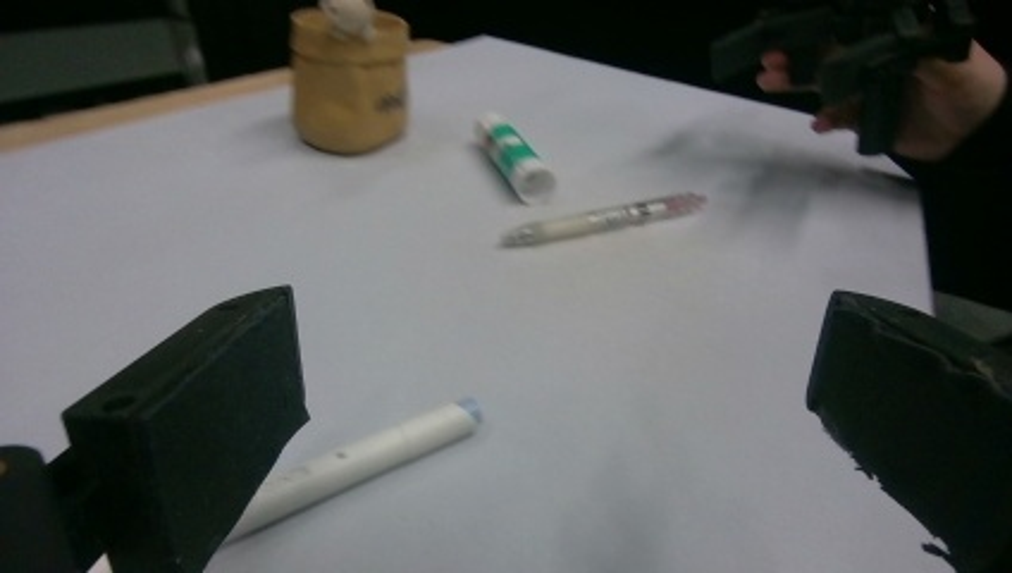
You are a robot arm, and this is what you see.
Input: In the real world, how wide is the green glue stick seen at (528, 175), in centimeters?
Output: It's about 2.4 cm across.
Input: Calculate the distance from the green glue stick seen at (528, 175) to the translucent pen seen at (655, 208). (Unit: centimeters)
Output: That's roughly 8.1 cm.
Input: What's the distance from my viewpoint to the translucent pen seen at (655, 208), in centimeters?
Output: 32.0 cm, roughly.
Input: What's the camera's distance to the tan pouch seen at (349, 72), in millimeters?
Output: I'd say 326 mm.
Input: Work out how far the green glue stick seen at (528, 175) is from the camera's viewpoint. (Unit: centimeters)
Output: Close to 30.9 cm.
